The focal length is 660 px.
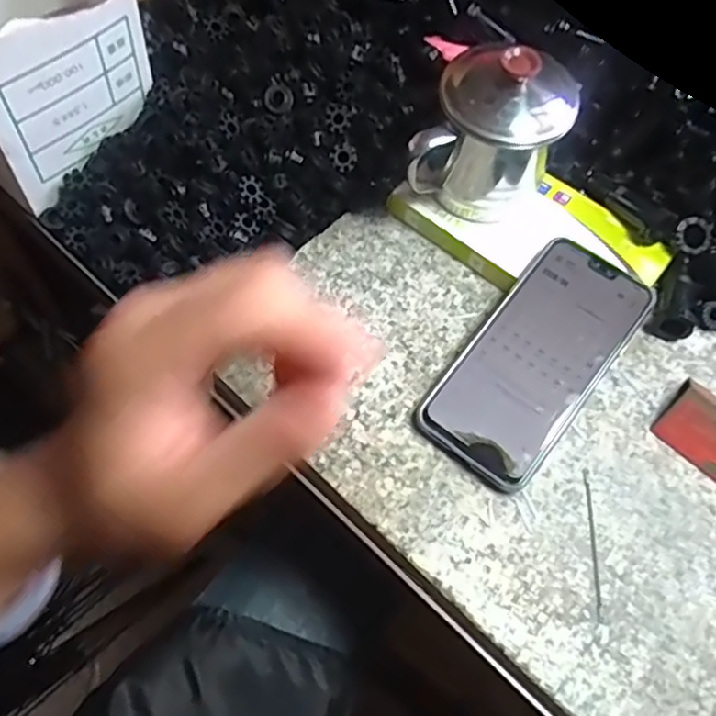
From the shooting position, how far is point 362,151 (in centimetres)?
45.8

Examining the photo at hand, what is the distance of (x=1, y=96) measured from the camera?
37.1cm

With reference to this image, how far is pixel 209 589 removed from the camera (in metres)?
0.490

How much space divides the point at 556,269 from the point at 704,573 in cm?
19.6

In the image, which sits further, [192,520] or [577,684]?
[577,684]

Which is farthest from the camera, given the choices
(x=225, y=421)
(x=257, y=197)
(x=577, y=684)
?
(x=257, y=197)

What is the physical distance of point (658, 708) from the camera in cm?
33.4

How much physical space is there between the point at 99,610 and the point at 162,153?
883 mm

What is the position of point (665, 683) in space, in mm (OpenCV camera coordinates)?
(159, 169, 341)

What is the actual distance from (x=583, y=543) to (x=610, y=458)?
57mm

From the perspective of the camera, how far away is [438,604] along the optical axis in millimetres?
357

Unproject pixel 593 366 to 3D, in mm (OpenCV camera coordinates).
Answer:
(142, 5, 395)

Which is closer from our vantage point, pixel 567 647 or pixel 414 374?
pixel 567 647

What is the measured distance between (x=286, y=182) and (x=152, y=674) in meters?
0.351

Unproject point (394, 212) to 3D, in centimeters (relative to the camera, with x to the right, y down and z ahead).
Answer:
(2.5, -10.2, 46.0)

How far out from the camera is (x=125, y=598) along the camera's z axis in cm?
107.3

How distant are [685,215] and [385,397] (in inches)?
9.13

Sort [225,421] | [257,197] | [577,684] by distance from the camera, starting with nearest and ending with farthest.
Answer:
[225,421]
[577,684]
[257,197]

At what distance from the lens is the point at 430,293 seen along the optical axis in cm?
44.2

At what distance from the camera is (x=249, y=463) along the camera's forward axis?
0.627 ft

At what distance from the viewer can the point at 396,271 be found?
448 millimetres

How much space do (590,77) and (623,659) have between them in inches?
15.35

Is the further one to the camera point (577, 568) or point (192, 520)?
point (577, 568)
